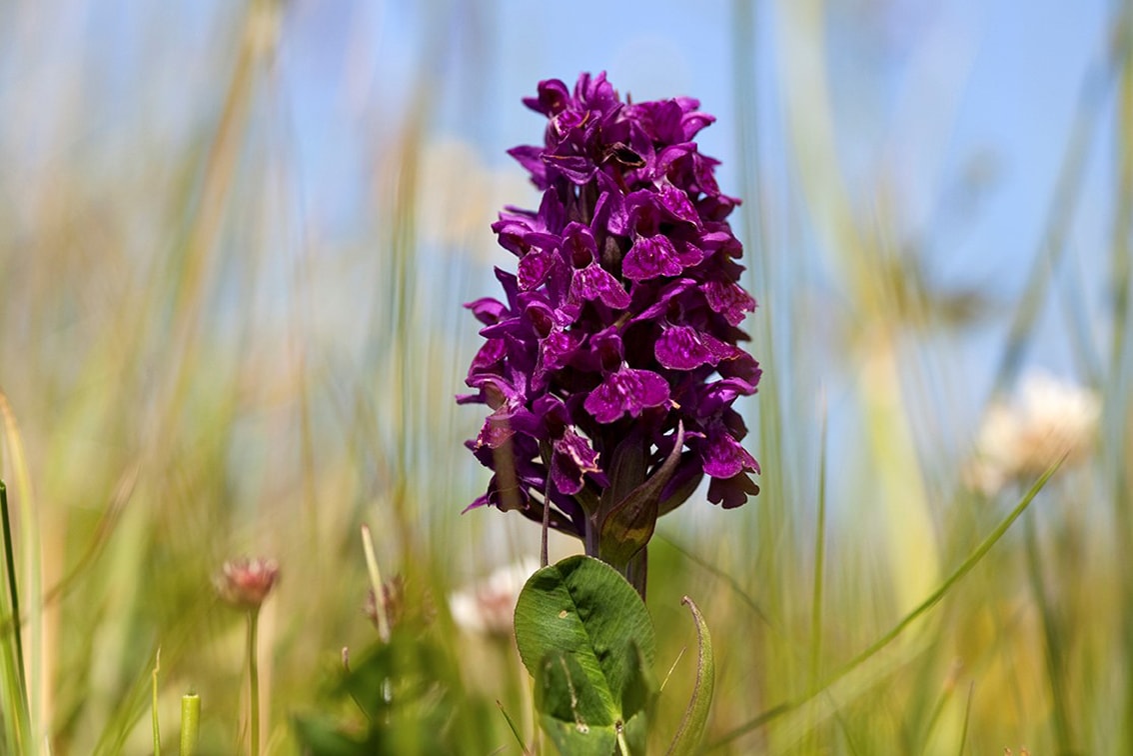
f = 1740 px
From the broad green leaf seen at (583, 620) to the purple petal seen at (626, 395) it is 1.0 inches.
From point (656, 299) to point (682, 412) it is 0.5 inches.
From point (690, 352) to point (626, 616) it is 1.2 inches.
